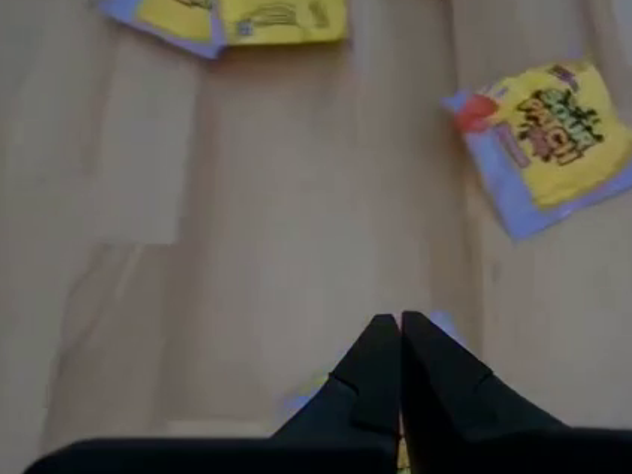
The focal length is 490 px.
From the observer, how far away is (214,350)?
21.2cm

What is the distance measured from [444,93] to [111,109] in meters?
0.17

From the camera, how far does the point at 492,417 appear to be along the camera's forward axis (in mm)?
59

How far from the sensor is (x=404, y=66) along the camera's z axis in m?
0.26

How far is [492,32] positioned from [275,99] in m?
0.13

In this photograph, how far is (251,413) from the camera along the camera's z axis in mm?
202

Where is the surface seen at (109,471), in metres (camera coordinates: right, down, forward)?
(-0.015, 0.017, 0.036)

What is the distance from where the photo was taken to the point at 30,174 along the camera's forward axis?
24.8 cm

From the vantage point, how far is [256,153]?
246 mm

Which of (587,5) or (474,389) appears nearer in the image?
(474,389)

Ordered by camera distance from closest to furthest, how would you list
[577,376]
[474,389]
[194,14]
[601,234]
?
[474,389], [577,376], [601,234], [194,14]

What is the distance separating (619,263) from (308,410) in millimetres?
209

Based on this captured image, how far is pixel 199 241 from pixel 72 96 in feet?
0.37

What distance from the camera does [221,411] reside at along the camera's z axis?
20.3cm

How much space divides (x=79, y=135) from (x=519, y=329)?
235mm

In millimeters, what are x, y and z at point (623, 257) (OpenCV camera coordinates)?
(144, 10, 219)

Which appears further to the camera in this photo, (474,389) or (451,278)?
(451,278)

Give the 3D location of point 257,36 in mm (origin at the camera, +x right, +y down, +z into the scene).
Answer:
(-29, -101, 250)

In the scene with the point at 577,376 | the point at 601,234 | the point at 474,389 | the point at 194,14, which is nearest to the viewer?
the point at 474,389

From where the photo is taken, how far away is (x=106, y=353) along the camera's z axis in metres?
0.21

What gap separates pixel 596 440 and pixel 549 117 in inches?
8.97

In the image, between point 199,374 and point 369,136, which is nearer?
point 199,374

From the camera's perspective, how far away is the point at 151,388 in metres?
0.21
